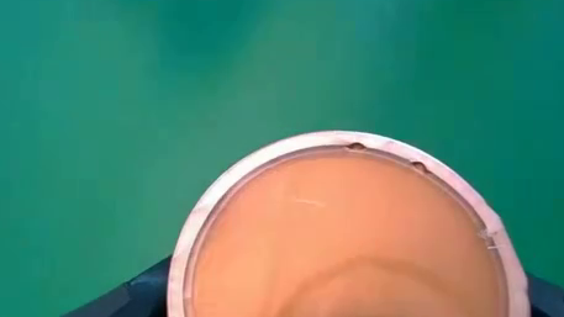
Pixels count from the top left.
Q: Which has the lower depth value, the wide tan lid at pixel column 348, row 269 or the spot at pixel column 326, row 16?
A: The wide tan lid at pixel column 348, row 269.
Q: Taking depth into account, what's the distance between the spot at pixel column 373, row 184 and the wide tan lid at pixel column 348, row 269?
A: 0.7 inches.
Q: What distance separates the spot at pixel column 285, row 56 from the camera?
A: 13.3 inches.
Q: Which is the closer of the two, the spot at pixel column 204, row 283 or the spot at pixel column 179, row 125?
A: The spot at pixel column 204, row 283.
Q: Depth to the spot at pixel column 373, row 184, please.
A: 3.3 inches.
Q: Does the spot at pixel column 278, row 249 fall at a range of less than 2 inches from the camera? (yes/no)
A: No.
